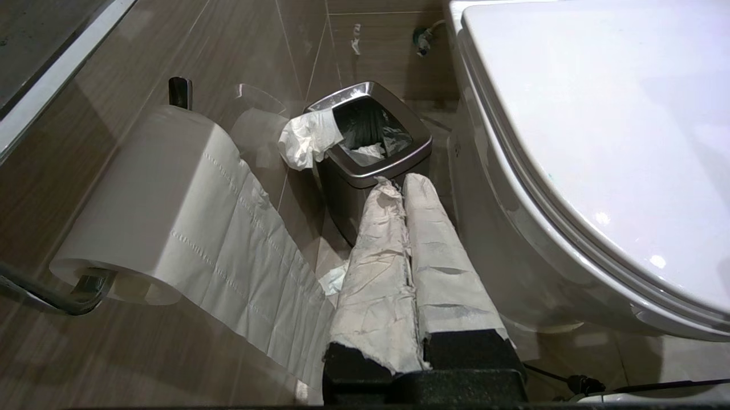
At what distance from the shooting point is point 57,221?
22.8 centimetres

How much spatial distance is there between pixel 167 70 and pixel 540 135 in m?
0.37

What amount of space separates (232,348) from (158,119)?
326 millimetres

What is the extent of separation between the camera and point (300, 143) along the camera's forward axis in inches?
24.40

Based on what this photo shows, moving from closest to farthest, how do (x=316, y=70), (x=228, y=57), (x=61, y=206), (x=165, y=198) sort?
(x=165, y=198)
(x=61, y=206)
(x=228, y=57)
(x=316, y=70)

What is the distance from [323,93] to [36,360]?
0.81 m

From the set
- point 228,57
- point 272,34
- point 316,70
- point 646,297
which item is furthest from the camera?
point 316,70

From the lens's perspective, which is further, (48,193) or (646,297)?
(646,297)

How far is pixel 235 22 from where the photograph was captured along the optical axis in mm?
440

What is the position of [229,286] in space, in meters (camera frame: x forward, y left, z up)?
(0.235, 0.086, -0.049)

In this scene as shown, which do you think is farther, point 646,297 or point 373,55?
point 373,55

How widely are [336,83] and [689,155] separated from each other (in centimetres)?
87.2

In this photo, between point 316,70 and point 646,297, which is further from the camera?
point 316,70

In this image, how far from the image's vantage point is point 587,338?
0.71 meters

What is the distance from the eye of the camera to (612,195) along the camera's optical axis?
0.35m

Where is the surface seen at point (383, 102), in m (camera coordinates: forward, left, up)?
(0.704, -0.035, 0.202)

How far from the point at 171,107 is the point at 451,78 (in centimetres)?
97.6

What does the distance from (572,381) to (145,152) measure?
0.63 metres

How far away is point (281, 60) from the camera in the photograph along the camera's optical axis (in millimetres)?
611

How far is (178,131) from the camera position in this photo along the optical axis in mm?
209

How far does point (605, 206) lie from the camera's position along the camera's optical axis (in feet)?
1.13

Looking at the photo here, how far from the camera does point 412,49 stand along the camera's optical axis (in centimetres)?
101.7

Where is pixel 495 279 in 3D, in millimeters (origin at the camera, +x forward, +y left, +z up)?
(660, -233, -128)
